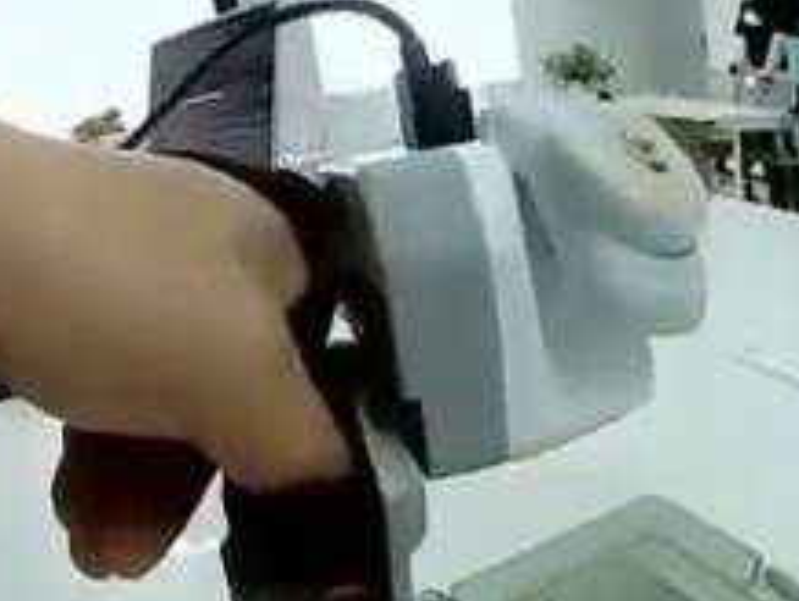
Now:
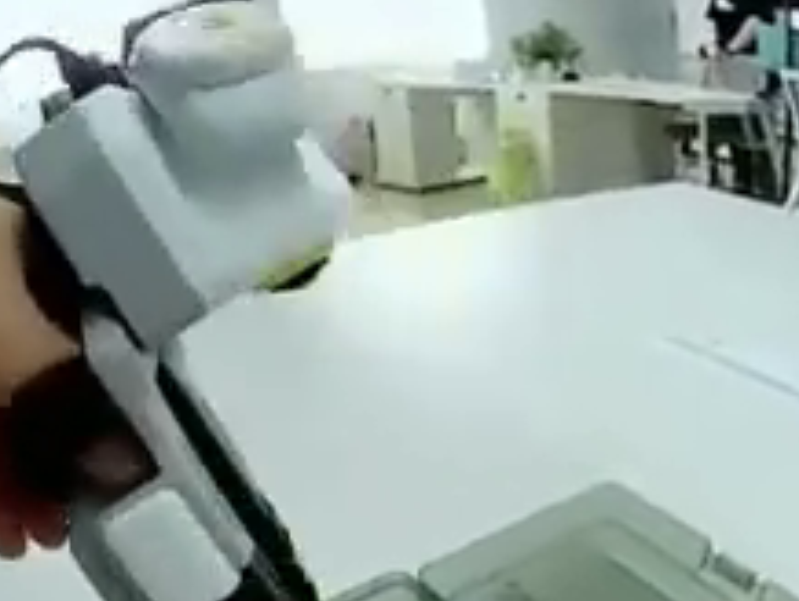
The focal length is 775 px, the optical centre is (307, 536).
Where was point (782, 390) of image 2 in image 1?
out of view
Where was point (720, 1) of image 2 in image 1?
[747, 16]
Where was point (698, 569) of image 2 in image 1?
[747, 585]
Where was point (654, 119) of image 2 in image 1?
[687, 136]
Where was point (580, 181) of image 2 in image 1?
hidden
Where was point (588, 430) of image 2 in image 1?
[629, 444]
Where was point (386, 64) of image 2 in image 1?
hidden
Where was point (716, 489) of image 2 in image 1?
[762, 502]
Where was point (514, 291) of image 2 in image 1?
hidden
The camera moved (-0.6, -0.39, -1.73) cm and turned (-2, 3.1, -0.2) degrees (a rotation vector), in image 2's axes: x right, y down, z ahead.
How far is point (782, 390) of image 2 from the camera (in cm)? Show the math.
Same point in image 1: out of view, so can't triangulate
Depth by eye ≈ 48.8 cm
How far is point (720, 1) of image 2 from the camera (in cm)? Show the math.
Same point in image 1: (747, 16)
Lens distortion: too large to triangulate
Depth by eye ≈ 305.3 cm
